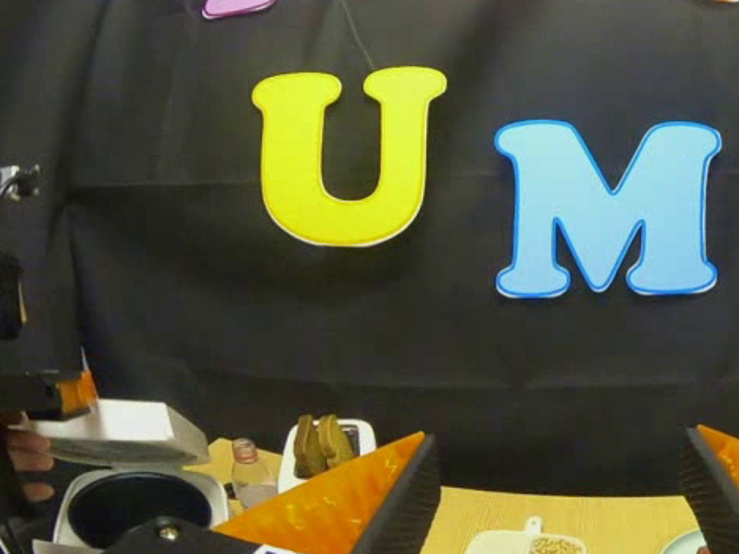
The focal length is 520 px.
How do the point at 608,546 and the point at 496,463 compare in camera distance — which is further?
the point at 496,463

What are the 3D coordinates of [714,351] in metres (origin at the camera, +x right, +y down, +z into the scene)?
(0.501, 0.142, 0.624)

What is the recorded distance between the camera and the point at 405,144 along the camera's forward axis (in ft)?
2.32

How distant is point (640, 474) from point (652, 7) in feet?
2.83

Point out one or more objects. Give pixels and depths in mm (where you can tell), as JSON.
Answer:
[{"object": "chopstick holder", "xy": [326, 444], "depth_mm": 589}, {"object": "open rice cooker", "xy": [133, 502]}]

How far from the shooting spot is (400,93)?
697 mm

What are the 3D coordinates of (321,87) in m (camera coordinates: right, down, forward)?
(-0.090, -0.315, 0.724)

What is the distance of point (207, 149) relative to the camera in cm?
80.2

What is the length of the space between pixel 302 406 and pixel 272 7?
749 mm

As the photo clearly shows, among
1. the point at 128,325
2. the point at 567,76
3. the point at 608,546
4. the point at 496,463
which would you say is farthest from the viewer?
the point at 128,325

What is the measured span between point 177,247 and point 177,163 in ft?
0.52

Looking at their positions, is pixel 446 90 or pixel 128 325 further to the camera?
pixel 128 325

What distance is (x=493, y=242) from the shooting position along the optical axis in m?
0.70

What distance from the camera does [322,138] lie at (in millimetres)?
746

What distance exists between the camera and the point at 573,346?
27.35 inches

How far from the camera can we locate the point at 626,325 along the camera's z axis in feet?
2.18

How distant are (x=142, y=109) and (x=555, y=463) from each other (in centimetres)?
99.9

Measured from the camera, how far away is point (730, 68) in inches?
21.32
